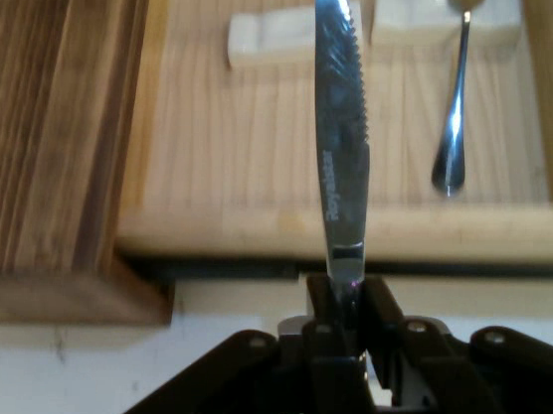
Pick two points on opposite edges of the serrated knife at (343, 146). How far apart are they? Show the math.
True size ≈ 1.3 cm
Edges: (318, 148), (367, 146)
Size in the image = √((367 - 318)² + (148 - 146)²) = 49 px
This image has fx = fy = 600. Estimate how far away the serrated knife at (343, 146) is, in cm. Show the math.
Distance from the camera = focal length · true size / size in the image = 600 · 1.3 / 49 = 15.9 cm
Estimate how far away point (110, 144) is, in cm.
35.0
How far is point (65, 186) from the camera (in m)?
0.346
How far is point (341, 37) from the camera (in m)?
0.151
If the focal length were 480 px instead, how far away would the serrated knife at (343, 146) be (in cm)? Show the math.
Distance from the camera = focal length · true size / size in the image = 480 · 1.3 / 49 = 12.7 cm
